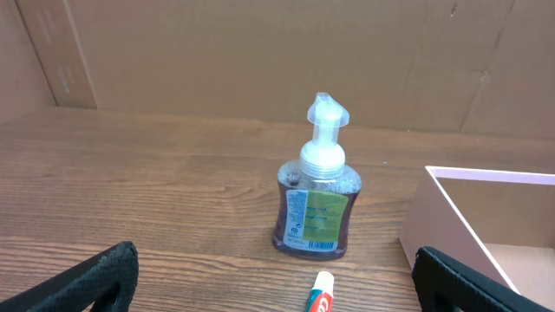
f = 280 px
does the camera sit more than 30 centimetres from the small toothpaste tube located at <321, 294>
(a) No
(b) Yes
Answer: (a)
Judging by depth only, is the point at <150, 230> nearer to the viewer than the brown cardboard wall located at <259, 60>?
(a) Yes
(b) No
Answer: (a)
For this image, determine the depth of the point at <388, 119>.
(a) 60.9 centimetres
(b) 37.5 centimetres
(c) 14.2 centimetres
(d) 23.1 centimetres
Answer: (a)
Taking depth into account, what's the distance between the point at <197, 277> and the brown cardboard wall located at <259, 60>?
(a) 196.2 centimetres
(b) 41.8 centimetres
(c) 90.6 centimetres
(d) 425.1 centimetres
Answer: (b)
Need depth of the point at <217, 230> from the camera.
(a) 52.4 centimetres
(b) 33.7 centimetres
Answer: (b)
